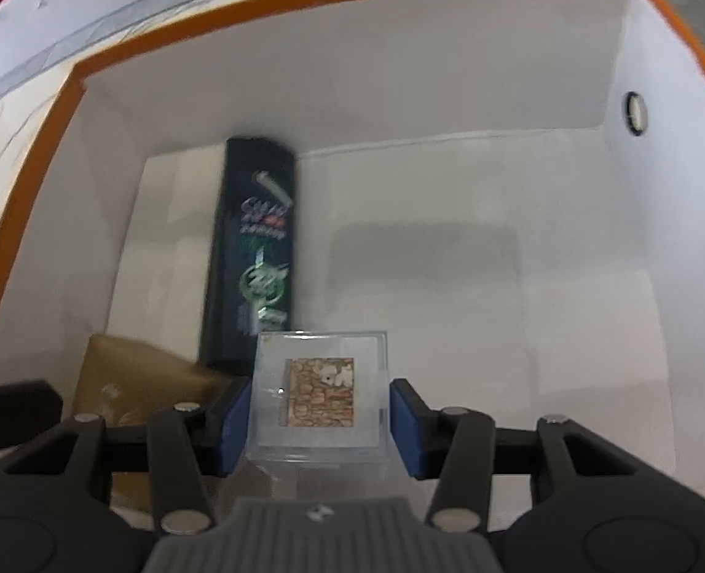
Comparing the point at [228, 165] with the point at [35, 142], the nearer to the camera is the point at [35, 142].
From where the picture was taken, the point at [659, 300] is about 19.5 centimeters away.
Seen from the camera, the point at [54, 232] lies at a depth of 19.1 centimeters.
